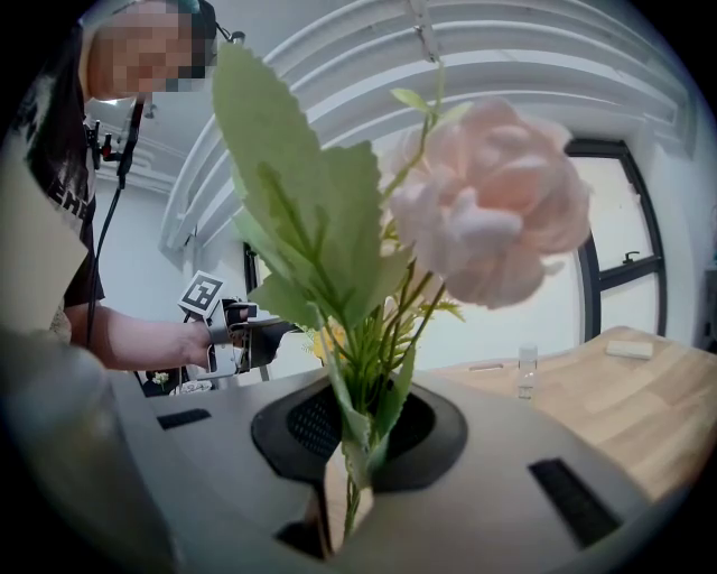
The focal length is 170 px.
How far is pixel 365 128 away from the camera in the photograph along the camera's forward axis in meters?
0.69

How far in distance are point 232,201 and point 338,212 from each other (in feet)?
5.22

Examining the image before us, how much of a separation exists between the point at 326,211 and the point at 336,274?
2.7 centimetres

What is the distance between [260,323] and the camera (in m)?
0.24

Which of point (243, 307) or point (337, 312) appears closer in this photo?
point (337, 312)

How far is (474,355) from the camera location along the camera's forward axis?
75.2 centimetres

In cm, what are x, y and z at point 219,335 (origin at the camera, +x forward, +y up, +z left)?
(18.2, -6.9, 18.9)

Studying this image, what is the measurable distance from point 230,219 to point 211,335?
1597 mm

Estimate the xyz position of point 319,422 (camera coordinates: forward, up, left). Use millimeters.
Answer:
(71, -70, 21)

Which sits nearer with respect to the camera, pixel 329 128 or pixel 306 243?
pixel 306 243

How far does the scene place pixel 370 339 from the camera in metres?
0.09

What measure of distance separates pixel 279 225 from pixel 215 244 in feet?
6.52

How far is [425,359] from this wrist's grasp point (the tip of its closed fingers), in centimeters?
91.6

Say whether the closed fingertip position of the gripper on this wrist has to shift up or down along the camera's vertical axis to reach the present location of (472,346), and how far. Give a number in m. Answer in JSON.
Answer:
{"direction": "down", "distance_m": 0.276}

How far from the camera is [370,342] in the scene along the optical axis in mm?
85

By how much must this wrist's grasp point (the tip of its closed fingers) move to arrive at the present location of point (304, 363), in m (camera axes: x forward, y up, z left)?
(1.123, -0.578, 0.439)

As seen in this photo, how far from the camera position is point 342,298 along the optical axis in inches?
3.04

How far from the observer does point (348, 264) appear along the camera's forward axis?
0.235 ft

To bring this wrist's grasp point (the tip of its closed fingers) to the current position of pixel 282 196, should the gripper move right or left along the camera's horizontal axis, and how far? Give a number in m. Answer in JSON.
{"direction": "left", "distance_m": 0.025}

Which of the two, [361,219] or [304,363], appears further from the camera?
[304,363]

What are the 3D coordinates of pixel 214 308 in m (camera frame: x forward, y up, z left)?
(0.186, -0.034, 0.198)

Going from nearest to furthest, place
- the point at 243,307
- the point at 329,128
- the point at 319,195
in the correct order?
the point at 319,195, the point at 243,307, the point at 329,128

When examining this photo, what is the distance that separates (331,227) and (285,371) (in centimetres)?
164.2

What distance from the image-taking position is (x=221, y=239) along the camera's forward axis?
52.49 inches

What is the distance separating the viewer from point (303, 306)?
3.21 inches

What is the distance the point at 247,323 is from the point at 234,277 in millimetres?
1519

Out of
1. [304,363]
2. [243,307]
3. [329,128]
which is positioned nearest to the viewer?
[243,307]
